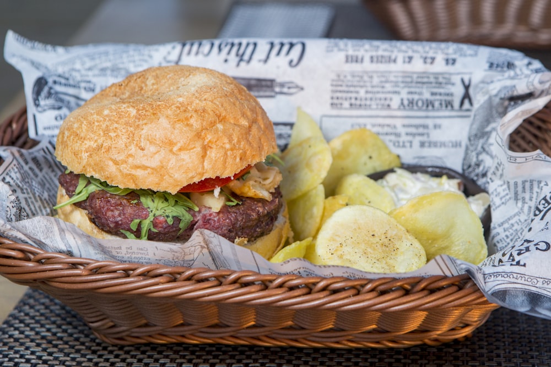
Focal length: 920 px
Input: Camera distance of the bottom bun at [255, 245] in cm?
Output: The camera sees the bottom bun at [255, 245] at a depth of 46.9 cm.
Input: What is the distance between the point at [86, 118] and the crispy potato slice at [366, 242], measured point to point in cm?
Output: Measured in 3D, the distance from the point at [86, 118] to the crispy potato slice at [366, 242] is 15.1 cm.
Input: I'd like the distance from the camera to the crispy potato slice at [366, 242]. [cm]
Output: The crispy potato slice at [366, 242] sits 44.2 cm from the camera.
